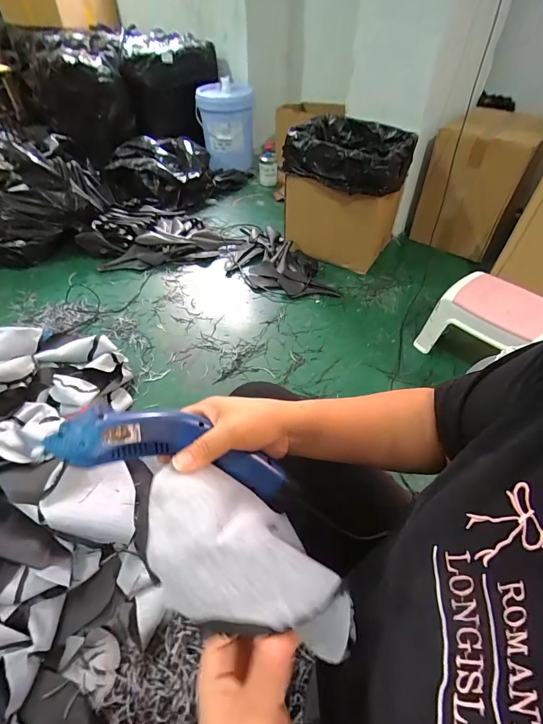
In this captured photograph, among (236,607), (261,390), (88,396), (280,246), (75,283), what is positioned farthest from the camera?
(280,246)

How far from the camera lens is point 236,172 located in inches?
79.00

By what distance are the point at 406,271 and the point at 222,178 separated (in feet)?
3.52

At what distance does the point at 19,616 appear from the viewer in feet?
1.98

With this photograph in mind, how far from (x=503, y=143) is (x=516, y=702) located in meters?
1.61

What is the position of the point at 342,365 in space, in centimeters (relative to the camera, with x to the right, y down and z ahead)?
(21.5, 0.9, 109.1)

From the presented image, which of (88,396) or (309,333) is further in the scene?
(309,333)

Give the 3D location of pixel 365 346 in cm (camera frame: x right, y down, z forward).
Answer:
(29.5, -4.8, 113.9)

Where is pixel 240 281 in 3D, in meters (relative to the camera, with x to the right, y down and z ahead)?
(-0.117, -0.307, 1.375)

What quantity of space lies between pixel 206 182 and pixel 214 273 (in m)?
0.64

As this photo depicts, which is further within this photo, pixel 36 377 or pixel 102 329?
pixel 102 329

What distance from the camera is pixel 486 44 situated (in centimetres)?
128.5

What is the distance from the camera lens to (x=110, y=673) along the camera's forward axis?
610 millimetres

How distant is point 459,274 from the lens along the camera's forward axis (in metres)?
1.38

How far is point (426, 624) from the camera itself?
0.734 feet

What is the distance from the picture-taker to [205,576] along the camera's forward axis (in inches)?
9.25

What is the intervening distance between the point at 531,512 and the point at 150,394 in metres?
0.96

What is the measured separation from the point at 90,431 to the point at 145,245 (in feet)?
4.21

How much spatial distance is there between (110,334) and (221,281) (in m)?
0.45

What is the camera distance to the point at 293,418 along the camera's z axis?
34.2 cm

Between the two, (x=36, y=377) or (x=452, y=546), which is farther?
(x=36, y=377)

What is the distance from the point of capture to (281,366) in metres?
1.10

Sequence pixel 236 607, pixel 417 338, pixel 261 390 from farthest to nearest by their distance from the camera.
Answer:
1. pixel 417 338
2. pixel 261 390
3. pixel 236 607
